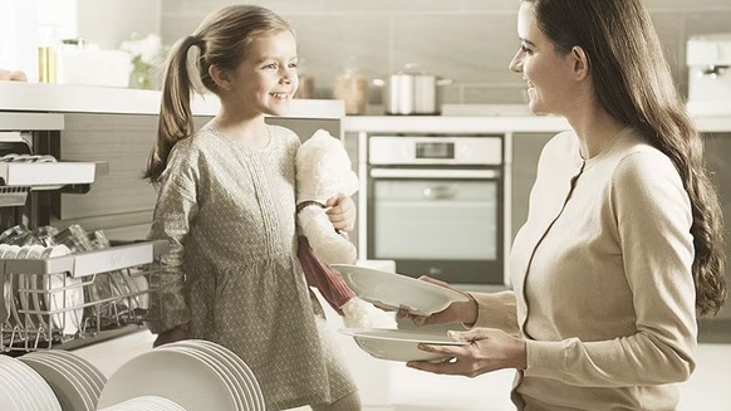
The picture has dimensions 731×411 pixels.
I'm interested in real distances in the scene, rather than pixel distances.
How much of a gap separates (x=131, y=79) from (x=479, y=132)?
1733 millimetres

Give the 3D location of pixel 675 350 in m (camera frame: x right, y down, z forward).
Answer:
(0.39, 0.18, 1.71)

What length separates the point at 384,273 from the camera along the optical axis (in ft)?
6.27

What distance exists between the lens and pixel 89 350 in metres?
2.46

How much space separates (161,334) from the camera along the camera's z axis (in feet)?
7.17

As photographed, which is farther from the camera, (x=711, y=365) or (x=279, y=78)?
(x=711, y=365)

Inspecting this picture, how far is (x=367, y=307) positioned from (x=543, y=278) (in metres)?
0.72

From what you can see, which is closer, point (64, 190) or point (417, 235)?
point (64, 190)

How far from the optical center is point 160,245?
200 centimetres

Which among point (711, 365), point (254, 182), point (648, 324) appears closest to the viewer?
point (648, 324)

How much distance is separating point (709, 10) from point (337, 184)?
415cm

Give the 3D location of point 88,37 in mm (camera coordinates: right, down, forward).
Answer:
(-1160, -705, 5730)

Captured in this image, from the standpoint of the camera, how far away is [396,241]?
18.7 feet

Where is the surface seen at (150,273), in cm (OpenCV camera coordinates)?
(-33, 10, 207)

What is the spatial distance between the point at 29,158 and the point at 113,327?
0.35m

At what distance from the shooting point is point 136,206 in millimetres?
2710

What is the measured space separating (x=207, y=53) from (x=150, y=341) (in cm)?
65

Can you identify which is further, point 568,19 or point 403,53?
point 403,53

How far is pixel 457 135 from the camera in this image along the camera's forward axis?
5.59 m

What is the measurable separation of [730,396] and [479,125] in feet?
5.23

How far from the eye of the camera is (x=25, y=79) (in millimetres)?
2720

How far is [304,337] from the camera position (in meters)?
2.29

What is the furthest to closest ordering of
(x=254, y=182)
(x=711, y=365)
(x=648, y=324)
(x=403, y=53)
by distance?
(x=403, y=53) > (x=711, y=365) > (x=254, y=182) > (x=648, y=324)
